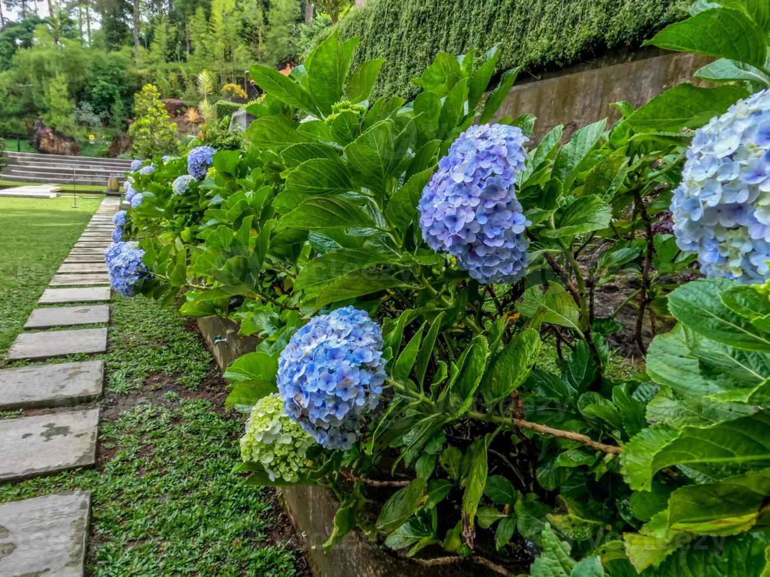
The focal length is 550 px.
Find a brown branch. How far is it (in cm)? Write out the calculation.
Pixel: (547, 431)
Edges: (468, 413), (620, 449)
Size in pixels = sqrt((620 - 468)^2 + (449 - 413)^2) = 156 px
Physical size: about 21.8 cm
Distance = focal length * physical size / size in pixels = 550 * 21.8 / 156 = 76.9 cm
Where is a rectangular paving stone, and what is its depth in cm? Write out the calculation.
Pixel: (57, 344)
Edges: (7, 350), (106, 338)
Size in pixels = sqrt((106 - 7)^2 + (350 - 338)^2) = 100 px
Physical size: about 49.0 cm
Distance = focal length * physical size / size in pixels = 550 * 49.0 / 100 = 269.5 cm
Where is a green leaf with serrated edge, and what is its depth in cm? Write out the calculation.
Pixel: (684, 107)
Edges: (626, 120), (746, 92)
Size in pixels = sqrt((746 - 626)^2 + (120 - 92)^2) = 123 px
Physical size: about 13.9 cm
Distance = focal length * physical size / size in pixels = 550 * 13.9 / 123 = 62.2 cm
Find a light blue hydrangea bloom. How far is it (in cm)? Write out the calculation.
Pixel: (479, 204)
Edges: (479, 125), (479, 281)
Size in pixels = 281 - 125 = 156 px
Physical size: about 20.1 cm
Distance = focal length * physical size / size in pixels = 550 * 20.1 / 156 = 70.9 cm
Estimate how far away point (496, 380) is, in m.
0.765
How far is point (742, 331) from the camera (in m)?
0.479
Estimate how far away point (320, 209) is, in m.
0.756
